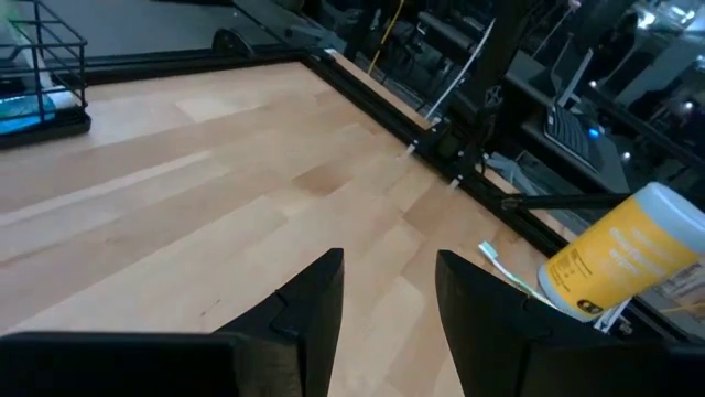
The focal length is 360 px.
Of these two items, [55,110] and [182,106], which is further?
[182,106]

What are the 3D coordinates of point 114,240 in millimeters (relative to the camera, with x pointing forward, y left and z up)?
(313, 214, -34)

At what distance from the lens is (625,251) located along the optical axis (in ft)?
1.581

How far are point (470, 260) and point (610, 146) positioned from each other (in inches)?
44.11

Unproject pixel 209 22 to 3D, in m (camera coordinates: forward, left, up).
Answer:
(2.670, 1.102, 1.354)

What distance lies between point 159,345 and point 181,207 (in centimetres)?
37.1

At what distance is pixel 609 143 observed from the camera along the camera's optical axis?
1.305m

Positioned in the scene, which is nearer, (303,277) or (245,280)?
(303,277)

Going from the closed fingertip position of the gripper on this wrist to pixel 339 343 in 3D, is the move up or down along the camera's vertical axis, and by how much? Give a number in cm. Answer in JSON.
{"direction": "down", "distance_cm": 11.8}

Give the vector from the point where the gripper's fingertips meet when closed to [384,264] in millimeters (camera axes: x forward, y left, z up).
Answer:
(340, -27, -59)

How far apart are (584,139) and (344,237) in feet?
3.408

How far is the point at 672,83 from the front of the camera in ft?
9.633

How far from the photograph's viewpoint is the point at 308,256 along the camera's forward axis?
1.320 feet

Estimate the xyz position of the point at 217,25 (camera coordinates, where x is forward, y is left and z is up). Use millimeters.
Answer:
(2684, 1048, 1335)

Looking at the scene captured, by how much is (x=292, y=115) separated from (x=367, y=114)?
0.191m

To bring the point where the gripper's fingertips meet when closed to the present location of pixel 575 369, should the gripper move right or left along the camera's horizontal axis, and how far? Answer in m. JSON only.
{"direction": "right", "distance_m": 0.020}

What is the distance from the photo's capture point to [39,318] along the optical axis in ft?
0.822

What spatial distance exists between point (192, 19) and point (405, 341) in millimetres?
2916

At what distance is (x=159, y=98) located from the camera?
0.472 meters

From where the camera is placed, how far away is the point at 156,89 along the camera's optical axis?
483 millimetres

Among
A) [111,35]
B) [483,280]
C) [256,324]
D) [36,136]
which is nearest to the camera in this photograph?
[256,324]

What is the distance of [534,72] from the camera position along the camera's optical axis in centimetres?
106.3

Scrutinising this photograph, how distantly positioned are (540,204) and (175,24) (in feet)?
8.622

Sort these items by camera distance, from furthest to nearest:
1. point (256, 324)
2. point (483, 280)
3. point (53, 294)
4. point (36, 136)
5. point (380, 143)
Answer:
point (380, 143)
point (36, 136)
point (53, 294)
point (483, 280)
point (256, 324)

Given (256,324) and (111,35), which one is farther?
(111,35)

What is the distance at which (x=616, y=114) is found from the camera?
3.120m

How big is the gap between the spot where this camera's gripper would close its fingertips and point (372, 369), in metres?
0.271
